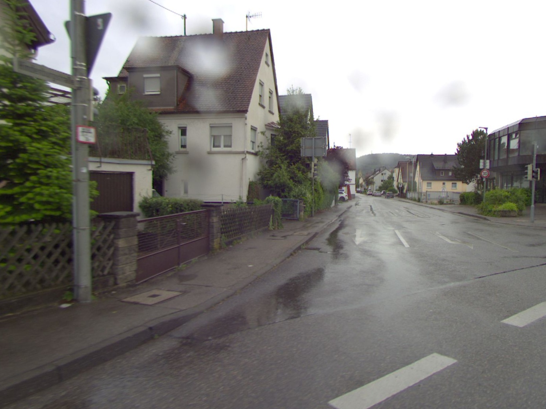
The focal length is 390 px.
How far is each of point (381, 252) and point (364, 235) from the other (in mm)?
3446

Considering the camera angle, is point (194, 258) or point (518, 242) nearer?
point (194, 258)

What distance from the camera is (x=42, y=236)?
480 centimetres

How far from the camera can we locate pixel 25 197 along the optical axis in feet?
16.9

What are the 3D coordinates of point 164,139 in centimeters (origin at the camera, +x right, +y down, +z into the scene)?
(-588, -341, 2152)

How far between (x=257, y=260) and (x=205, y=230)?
162cm

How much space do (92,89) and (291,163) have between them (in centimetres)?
1636

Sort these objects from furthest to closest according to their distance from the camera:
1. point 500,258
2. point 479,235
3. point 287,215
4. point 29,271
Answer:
point 287,215 > point 479,235 > point 500,258 > point 29,271

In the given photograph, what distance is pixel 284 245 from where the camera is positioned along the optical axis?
33.2 feet

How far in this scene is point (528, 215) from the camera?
920 inches

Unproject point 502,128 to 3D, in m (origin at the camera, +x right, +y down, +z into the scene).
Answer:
(22.64, -7.27, 37.50)

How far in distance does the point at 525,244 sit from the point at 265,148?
52.3 ft

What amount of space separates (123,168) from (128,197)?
0.75 m

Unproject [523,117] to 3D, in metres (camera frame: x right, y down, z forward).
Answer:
(21.48, -7.20, 32.50)

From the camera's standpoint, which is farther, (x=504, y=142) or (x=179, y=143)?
(x=504, y=142)

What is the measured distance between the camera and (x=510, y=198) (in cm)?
2485

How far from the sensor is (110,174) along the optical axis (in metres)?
10.2

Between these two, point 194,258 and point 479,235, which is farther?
point 479,235

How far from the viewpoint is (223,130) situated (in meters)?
21.0

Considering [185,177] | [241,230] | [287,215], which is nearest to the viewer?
[241,230]

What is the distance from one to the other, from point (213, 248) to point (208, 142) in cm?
1289

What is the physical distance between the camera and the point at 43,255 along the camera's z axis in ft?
15.7

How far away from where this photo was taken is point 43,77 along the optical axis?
4513mm
